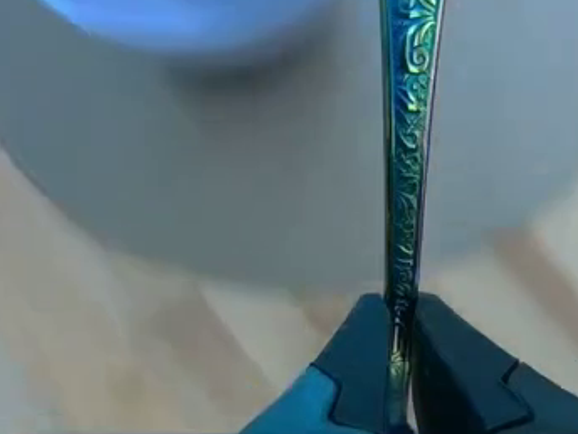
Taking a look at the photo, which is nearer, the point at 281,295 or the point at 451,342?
the point at 451,342

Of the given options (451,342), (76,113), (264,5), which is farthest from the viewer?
(76,113)

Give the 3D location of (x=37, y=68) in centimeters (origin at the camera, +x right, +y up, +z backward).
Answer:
(-12.6, 7.6, -29.6)

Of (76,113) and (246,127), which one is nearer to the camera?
(246,127)

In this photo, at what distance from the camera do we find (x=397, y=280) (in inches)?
3.91

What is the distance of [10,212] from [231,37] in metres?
0.160

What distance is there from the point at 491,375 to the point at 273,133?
0.675 feet

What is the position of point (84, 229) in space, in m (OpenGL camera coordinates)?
(-0.096, -0.006, -0.274)

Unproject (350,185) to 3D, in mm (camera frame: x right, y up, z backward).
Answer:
(29, 14, -249)

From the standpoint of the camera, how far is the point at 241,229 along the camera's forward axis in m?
0.257

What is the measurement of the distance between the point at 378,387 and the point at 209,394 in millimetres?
195

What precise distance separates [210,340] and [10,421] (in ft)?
0.334

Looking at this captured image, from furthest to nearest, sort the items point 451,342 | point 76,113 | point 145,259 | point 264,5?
point 76,113 → point 145,259 → point 264,5 → point 451,342

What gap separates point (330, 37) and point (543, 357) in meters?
0.176

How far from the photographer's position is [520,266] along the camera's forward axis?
0.744ft

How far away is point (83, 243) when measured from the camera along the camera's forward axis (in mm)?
274

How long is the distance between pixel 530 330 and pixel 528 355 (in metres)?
0.011

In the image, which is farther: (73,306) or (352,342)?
(73,306)

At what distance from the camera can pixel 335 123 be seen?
0.256 m

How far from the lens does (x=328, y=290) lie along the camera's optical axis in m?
0.243

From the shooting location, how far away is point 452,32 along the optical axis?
0.250 meters

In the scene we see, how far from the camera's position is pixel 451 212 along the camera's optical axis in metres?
0.237

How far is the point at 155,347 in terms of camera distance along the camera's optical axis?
25.7cm
